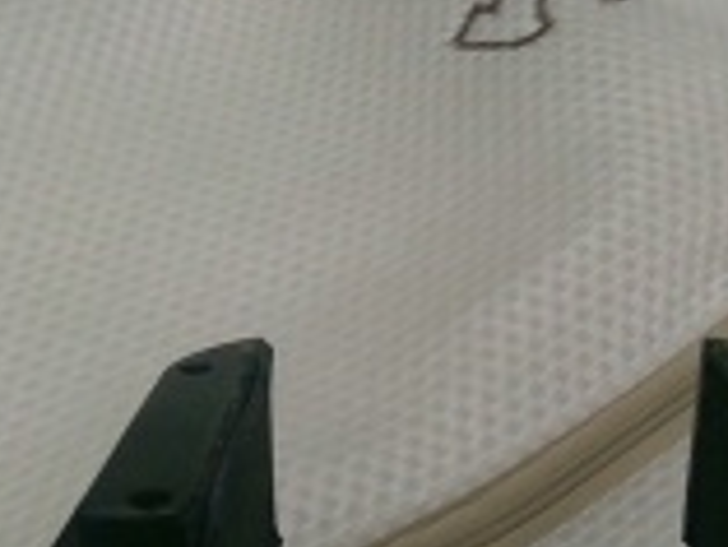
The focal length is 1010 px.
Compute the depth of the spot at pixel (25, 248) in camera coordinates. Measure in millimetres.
199 mm

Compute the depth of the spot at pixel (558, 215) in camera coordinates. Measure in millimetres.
201 mm

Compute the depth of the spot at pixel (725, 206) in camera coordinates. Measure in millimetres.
204 mm

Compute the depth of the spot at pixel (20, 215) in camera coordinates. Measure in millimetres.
204 mm

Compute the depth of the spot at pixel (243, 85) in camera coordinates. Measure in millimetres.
230 mm

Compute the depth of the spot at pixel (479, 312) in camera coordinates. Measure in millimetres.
186 mm

